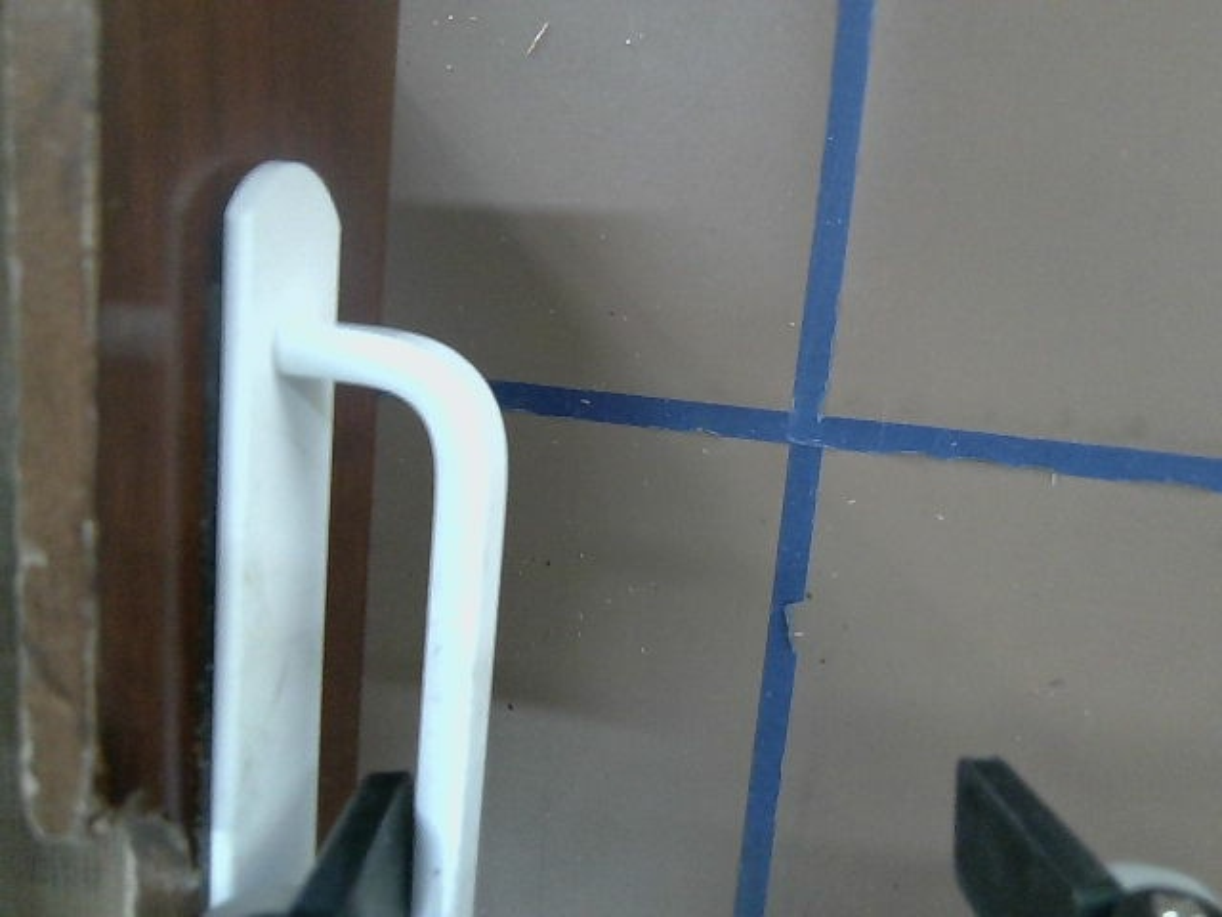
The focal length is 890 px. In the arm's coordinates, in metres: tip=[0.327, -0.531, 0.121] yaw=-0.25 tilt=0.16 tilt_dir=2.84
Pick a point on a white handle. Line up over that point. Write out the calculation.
White handle: pixel (459, 612)
Spot straight below the gripper: (716, 605)
Gap right in the image ≈ -0.029 m
Gap up in the image ≈ 0.039 m
Image right, in the arm's axes = (cos(yaw), sin(yaw)) = (cos(-0.25), sin(-0.25)) = (0.969, -0.247)
Image up, in the arm's axes = (-sin(yaw), cos(yaw)) = (0.247, 0.969)
Move = gap right × image right + gap up × image up = -0.029 × (0.969, -0.247) + 0.039 × (0.247, 0.969) = (-0.018, 0.045) m
Goal = tip + move = (0.327, -0.531) + (-0.018, 0.045) = (0.309, -0.486) m
Distance to move = √((-0.018)² + 0.045²) = 0.048 m
Already lined up (within 0.02 m)? 0.048 ≥ 0.02, so no
